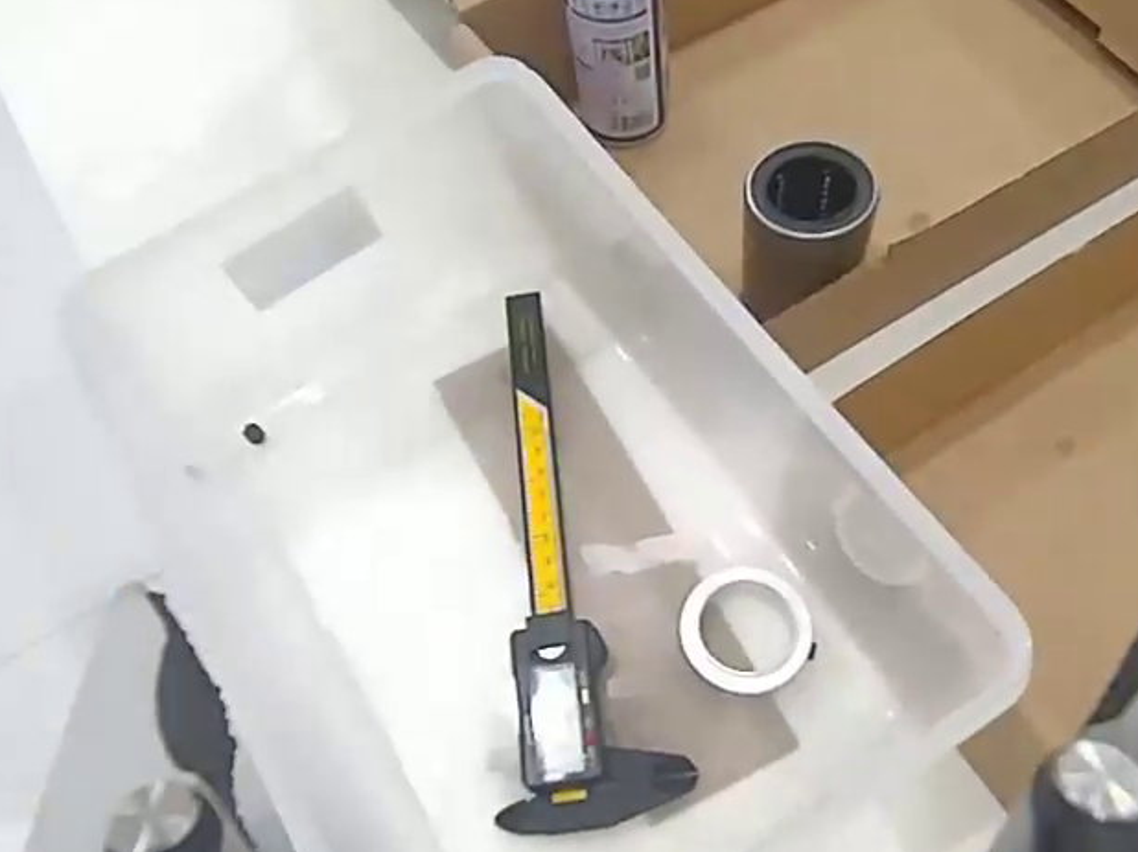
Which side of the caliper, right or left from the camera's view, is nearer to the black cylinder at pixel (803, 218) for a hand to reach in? right
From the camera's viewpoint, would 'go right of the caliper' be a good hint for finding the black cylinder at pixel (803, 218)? yes
